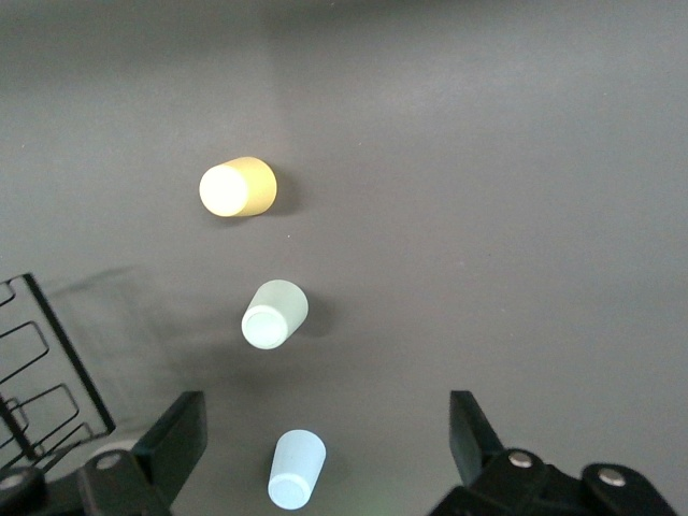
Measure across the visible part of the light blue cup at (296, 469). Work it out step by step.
Actual span ≈ 6.4 cm
Endpoints: (272, 464), (318, 475)
Span in the image = √((318 - 272)² + (475 - 464)²) = 47 px
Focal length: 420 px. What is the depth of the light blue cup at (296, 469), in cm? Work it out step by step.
Distance = focal length × actual span / span in the image = 420 × 6.4 / 47 = 57.2 cm
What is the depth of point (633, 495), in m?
0.090
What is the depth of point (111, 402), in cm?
63.4
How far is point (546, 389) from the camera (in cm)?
57.5
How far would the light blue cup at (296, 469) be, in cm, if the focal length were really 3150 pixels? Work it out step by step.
Distance = focal length × actual span / span in the image = 3150 × 6.4 / 47 = 428.9 cm
